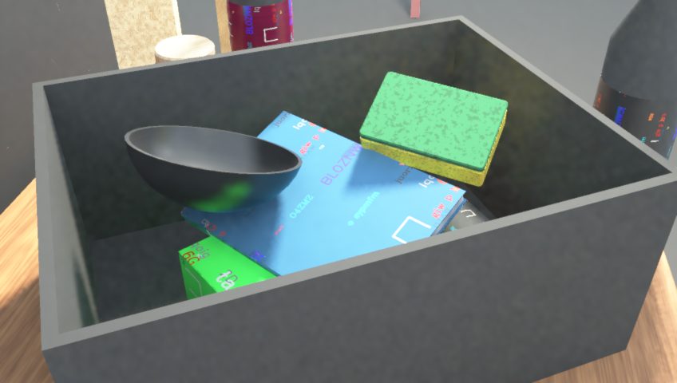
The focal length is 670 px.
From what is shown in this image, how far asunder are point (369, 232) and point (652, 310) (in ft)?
0.88

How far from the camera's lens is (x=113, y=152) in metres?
0.60

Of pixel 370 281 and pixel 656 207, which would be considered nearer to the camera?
pixel 370 281

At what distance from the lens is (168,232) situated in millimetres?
652

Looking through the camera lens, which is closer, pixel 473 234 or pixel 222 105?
pixel 473 234

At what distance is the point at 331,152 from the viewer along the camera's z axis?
556mm

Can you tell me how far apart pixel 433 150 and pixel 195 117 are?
226mm

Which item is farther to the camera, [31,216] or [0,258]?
[31,216]

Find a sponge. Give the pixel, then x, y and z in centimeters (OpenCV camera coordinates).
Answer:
[434, 128], at (7.6, -5.0, 52.7)

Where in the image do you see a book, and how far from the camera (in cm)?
(333,204), 52.0 cm

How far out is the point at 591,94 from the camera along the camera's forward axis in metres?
2.88

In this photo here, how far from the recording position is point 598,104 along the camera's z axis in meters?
0.60

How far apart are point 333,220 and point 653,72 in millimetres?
291

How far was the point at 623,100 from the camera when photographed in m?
0.57

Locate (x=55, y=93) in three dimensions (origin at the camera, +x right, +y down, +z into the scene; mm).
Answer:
(-233, -81, 549)

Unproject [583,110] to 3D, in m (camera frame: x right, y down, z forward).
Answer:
(0.187, -0.062, 0.509)

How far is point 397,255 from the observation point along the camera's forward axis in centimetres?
37.4

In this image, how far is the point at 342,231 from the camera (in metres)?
0.50

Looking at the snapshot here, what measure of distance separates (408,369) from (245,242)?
6.33 inches
